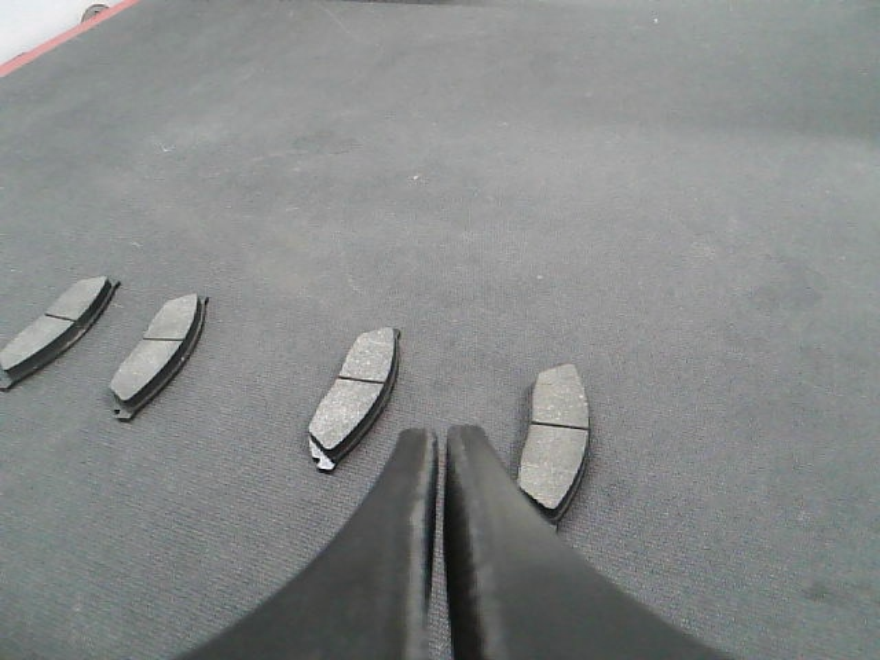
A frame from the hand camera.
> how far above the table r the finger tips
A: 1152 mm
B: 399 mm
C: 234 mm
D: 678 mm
C
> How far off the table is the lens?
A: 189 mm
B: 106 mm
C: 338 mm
C
